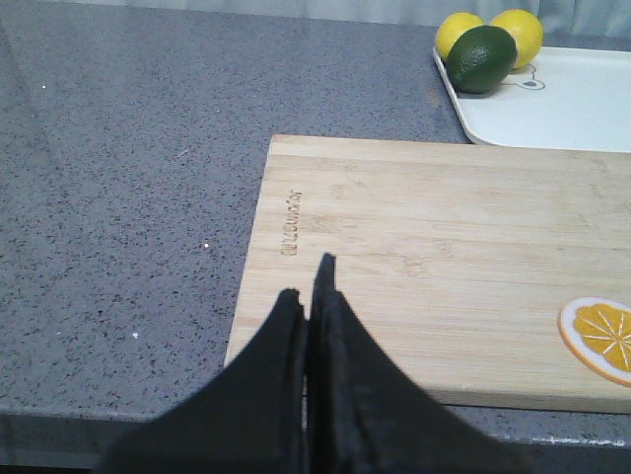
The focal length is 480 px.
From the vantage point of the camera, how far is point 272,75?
1.867 ft

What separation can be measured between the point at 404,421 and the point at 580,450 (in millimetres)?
227

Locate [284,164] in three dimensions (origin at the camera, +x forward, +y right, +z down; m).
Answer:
(0.390, -0.026, -0.041)

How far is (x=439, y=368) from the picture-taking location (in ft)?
0.816

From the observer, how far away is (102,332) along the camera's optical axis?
27.6cm

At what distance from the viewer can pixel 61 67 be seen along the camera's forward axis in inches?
21.95

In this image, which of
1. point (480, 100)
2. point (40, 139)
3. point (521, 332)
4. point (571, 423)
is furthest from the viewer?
point (480, 100)

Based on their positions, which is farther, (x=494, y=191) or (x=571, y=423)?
(x=494, y=191)

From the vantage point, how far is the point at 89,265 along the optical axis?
31.6cm

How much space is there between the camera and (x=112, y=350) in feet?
0.875

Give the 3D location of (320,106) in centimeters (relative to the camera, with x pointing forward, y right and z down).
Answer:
(51.2, 0.5, -11.5)

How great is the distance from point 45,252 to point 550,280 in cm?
32.6

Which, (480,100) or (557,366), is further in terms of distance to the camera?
(480,100)

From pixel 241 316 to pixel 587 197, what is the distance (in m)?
0.279

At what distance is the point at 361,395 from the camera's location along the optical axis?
74 mm

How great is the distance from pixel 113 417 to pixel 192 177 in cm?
20.6

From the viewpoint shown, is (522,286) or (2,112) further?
(2,112)

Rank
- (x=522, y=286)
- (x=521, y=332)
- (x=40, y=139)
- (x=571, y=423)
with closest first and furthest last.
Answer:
(x=571, y=423) < (x=521, y=332) < (x=522, y=286) < (x=40, y=139)

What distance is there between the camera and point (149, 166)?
0.408 meters

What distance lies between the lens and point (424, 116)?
1.652ft

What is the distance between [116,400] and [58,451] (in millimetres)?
47

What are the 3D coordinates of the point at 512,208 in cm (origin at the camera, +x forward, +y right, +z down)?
(35.7, 14.4, -0.5)

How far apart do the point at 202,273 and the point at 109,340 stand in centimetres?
6.8
